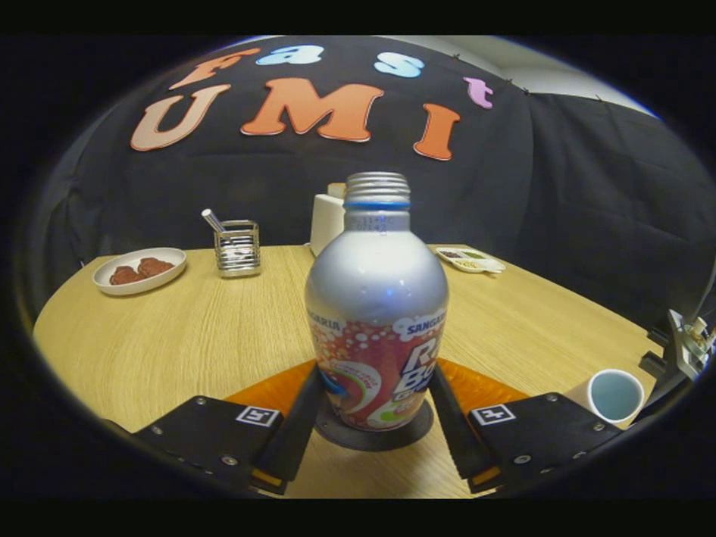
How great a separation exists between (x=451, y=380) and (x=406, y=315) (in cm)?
5.3

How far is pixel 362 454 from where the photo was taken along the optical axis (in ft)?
0.35

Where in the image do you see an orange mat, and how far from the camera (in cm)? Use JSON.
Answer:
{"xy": [484, 388], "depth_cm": 8.9}

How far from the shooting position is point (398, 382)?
0.10m

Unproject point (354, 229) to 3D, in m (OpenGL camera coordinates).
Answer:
(-0.001, 0.018, -0.099)

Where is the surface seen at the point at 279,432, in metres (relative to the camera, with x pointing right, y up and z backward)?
(-0.028, -0.065, -0.065)

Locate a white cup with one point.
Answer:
(615, 394)

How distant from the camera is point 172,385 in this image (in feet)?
0.41

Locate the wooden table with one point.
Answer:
(181, 343)

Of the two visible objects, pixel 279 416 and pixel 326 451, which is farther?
pixel 326 451

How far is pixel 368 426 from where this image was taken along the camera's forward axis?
11.4 centimetres

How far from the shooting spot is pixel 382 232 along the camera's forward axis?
0.10 meters

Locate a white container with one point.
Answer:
[326,220]

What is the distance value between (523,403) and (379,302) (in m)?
0.07

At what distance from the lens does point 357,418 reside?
0.11 metres

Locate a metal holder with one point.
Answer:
(237, 248)

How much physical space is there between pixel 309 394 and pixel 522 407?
0.09 meters

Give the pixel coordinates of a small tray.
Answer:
(470, 260)

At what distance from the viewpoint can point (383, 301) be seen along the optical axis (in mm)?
84

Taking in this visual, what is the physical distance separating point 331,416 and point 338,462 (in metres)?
0.04

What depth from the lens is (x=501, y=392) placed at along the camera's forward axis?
0.08 meters
